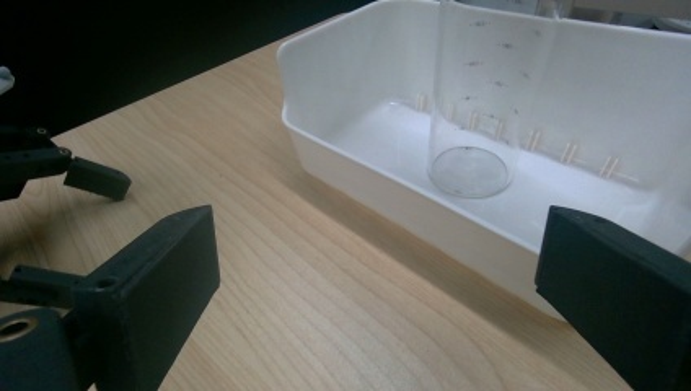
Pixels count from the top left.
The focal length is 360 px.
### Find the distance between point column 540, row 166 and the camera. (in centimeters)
25.1 cm

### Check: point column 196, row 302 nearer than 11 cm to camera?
yes

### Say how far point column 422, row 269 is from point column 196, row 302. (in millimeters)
149 mm

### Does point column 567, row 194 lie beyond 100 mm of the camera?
yes

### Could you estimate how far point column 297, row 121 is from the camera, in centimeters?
26.0 cm

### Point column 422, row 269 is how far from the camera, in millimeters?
205 mm

